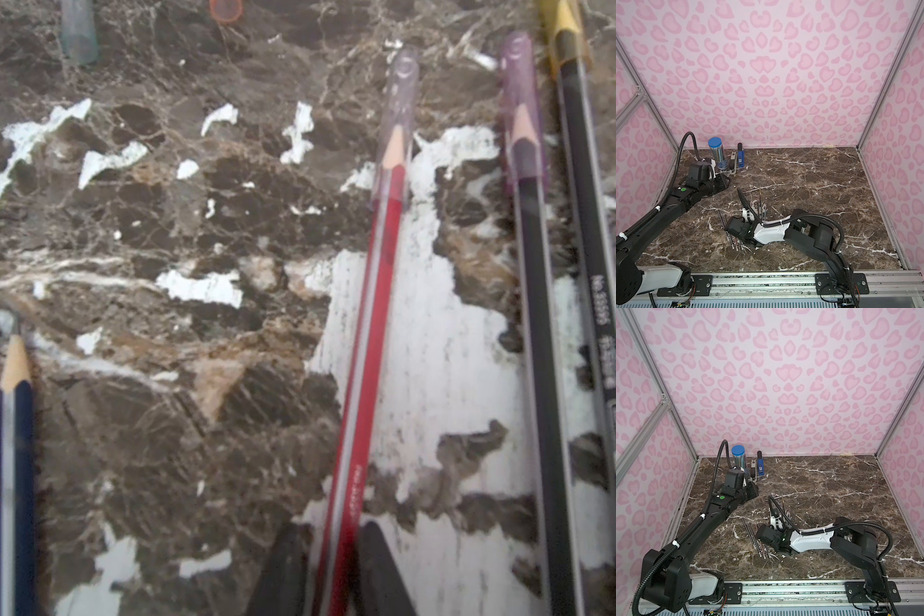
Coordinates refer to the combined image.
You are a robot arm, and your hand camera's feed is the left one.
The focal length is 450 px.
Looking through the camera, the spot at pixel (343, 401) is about 10.6 centimeters away.
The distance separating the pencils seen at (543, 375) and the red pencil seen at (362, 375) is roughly 4.1 centimeters.
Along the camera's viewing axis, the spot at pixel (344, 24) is 14.2 centimeters out.
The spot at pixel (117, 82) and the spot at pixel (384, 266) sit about 10.2 centimeters from each other.
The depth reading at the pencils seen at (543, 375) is 10.0 centimeters.
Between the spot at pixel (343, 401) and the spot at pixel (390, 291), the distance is 2.9 centimeters.
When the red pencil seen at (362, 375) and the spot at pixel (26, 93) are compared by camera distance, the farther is the spot at pixel (26, 93).
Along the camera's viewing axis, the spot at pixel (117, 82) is 14.3 centimeters out.
